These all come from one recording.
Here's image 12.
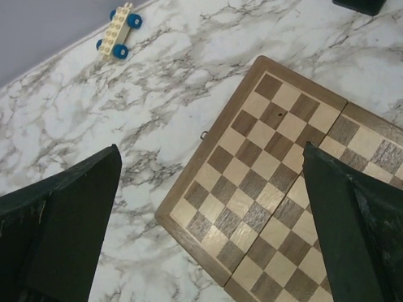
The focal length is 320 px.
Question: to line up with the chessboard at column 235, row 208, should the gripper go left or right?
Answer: right

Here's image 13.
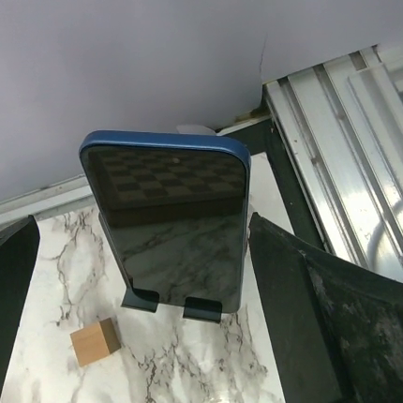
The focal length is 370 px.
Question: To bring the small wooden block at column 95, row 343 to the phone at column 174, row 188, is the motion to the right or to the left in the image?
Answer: right

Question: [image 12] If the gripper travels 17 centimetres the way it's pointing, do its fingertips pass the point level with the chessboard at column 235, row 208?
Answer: yes

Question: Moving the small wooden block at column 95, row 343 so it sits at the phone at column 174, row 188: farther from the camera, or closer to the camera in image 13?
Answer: closer

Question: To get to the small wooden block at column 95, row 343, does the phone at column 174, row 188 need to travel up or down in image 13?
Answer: down

